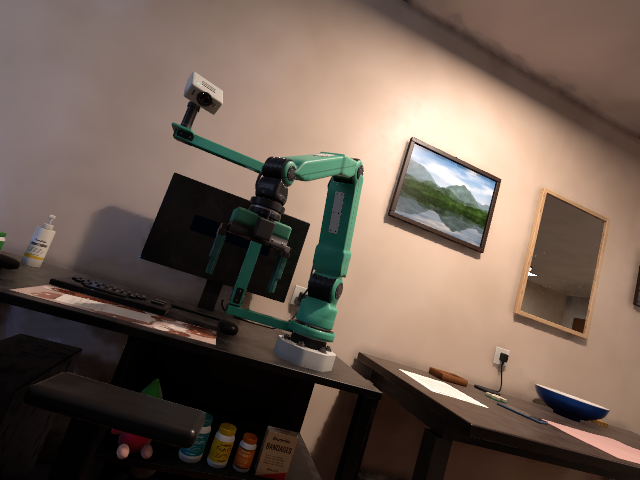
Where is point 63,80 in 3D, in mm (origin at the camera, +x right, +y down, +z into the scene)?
(-957, -595, 1291)

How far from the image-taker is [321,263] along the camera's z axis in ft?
3.268

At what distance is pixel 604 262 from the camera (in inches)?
78.07

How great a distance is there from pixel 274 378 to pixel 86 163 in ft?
3.457

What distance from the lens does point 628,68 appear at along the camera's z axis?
1696 millimetres

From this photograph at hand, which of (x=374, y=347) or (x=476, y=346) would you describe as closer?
(x=374, y=347)

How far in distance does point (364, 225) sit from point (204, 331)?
0.887 m

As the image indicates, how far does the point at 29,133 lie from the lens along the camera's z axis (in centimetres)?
125.0

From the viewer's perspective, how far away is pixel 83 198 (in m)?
1.283

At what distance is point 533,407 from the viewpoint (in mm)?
1563

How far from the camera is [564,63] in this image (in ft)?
5.847

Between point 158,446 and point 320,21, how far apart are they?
1.736 metres

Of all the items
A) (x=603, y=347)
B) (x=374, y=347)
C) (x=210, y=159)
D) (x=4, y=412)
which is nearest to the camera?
(x=4, y=412)

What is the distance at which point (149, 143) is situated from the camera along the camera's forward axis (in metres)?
1.358

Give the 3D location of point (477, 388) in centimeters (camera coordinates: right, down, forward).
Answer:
(71.3, 67.3, 156.6)

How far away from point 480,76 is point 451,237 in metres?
0.889

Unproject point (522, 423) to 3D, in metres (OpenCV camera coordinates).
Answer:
(0.625, 0.567, 1.068)

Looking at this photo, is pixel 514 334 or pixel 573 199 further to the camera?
pixel 573 199

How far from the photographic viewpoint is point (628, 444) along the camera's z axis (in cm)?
136.7

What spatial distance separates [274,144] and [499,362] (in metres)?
1.519

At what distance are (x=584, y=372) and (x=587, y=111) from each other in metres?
1.487

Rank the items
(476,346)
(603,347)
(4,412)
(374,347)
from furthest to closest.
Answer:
(603,347) > (476,346) > (374,347) > (4,412)

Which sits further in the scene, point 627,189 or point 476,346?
point 627,189
